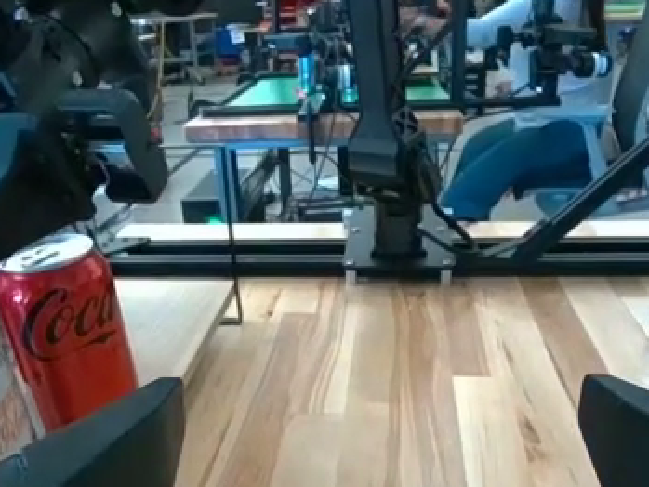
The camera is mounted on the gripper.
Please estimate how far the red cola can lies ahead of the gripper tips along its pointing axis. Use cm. 21.6 cm
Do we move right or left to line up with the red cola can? left
